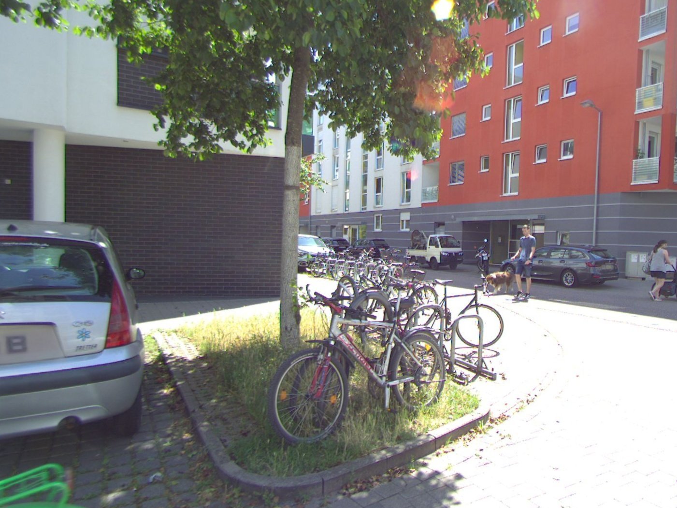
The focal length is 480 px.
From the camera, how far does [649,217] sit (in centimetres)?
1871

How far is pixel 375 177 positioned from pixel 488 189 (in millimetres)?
13459

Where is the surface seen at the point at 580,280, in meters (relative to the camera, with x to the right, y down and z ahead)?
(9.03, 0.94, 16.92)

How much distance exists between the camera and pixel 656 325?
7.98 m

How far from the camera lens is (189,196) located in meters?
10.7

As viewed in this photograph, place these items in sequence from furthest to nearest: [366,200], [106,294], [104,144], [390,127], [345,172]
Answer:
[345,172]
[366,200]
[104,144]
[390,127]
[106,294]

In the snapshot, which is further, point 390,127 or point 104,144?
point 104,144

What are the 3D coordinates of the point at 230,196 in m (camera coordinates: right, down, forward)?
(-2.32, -1.21, 10.74)

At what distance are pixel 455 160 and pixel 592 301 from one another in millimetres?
19483

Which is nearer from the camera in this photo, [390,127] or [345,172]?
[390,127]

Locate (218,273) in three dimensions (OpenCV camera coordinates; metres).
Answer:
(-2.60, 0.42, 10.79)

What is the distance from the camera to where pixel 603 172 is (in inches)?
774

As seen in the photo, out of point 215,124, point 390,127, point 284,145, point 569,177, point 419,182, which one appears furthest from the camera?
point 419,182

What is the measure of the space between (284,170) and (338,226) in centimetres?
3889

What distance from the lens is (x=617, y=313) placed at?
361 inches

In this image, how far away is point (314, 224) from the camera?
49.4 meters

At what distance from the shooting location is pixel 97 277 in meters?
3.41

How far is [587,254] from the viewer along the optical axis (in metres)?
15.6

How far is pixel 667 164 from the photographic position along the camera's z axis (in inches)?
683

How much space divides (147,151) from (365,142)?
18.7ft

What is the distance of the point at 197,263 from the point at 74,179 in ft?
9.52

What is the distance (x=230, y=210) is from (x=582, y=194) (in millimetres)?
16741

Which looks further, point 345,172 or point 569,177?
point 345,172
